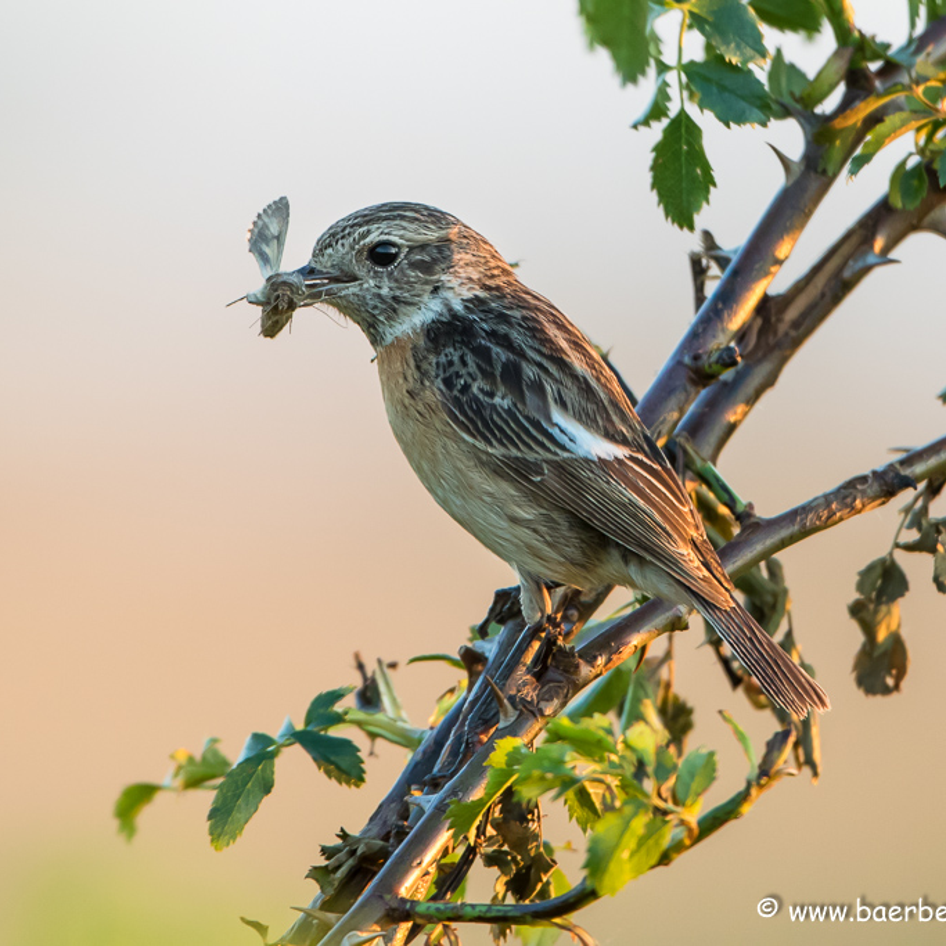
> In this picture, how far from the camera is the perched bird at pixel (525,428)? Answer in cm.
30.6 centimetres
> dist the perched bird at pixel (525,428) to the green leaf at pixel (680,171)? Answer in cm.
5.7 centimetres
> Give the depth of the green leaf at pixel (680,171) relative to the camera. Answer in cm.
27.3 centimetres
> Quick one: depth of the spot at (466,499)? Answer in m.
0.310 metres
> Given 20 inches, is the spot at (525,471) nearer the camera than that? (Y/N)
Y
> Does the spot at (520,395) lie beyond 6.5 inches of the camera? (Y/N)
Y
